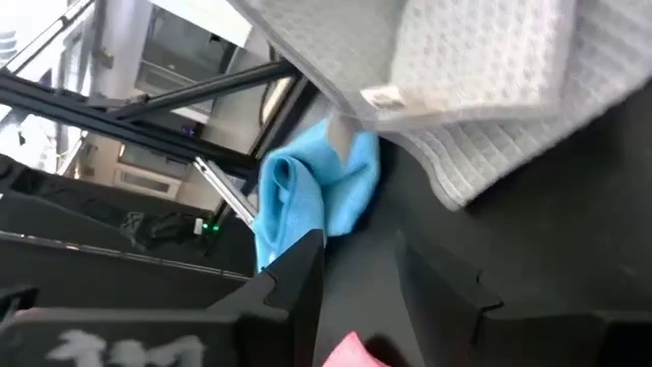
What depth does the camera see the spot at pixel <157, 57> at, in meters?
Around 4.593 meters
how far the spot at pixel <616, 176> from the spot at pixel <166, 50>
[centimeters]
Around 537.4 centimeters
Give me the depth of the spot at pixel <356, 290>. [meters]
Around 0.255 meters
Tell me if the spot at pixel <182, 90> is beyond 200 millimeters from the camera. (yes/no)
Yes
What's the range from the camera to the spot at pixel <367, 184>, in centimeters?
Around 26.8 centimeters
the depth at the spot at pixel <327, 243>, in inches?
Around 12.3 inches
